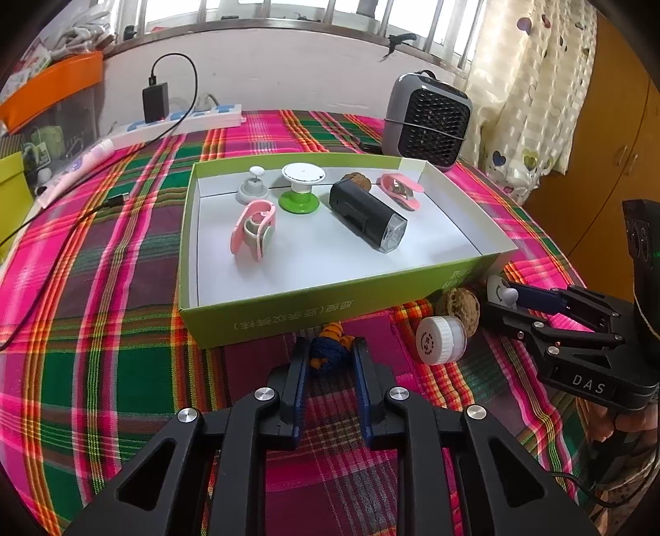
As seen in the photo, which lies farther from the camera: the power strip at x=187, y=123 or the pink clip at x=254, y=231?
My answer is the power strip.
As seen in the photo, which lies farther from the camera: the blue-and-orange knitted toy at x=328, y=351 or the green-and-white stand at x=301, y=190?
My answer is the green-and-white stand.
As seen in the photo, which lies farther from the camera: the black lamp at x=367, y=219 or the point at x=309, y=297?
My answer is the black lamp at x=367, y=219.
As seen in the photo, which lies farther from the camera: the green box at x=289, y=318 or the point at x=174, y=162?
My answer is the point at x=174, y=162.
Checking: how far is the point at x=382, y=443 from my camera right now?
Depth: 66mm.
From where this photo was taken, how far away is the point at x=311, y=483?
Roughly 86mm from the viewpoint.
